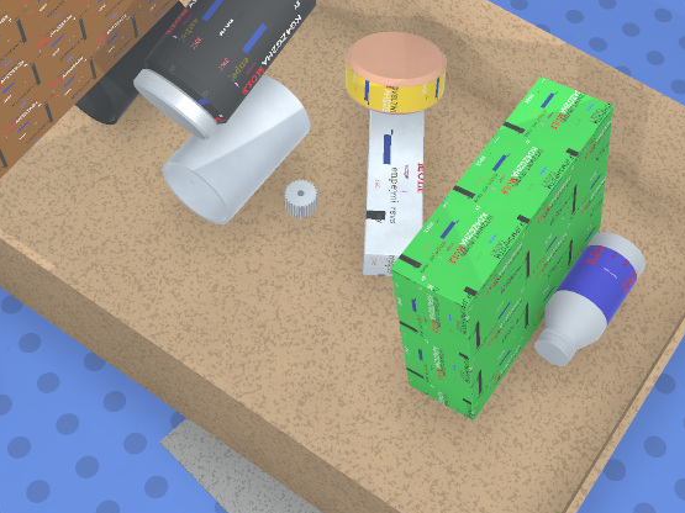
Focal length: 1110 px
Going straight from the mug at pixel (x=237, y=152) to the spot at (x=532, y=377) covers 294 millimeters.
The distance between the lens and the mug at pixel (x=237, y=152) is 879 millimeters.
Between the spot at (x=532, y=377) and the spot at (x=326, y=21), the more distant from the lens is the spot at (x=326, y=21).
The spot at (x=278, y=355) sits 887 millimeters from the camera.
